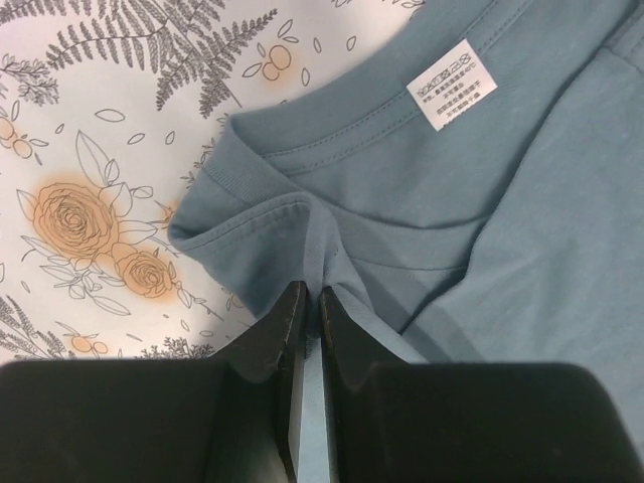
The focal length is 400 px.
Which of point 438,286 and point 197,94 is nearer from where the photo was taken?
point 197,94

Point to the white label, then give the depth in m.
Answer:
(452, 90), 0.139 m

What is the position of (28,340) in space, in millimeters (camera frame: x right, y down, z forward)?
(-163, 55, 223)

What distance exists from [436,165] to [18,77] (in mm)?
175

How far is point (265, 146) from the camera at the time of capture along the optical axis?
0.166m

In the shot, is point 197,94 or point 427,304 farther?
point 427,304

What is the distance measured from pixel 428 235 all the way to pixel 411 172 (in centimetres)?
3.1

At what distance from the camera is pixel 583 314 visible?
18.7 centimetres

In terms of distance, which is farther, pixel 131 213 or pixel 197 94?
pixel 131 213

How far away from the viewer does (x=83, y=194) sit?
181 mm

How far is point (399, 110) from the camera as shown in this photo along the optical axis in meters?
0.154

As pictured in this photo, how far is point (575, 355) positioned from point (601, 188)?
9.0 cm

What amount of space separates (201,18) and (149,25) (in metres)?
0.021

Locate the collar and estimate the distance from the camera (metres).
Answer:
(314,226), 0.167 metres

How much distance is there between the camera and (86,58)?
15.5 cm

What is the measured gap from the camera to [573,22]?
136mm

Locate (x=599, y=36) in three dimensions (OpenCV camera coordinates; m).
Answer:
(0.101, -0.074, 0.139)

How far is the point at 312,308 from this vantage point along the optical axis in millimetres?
145

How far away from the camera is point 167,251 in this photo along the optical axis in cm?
19.2
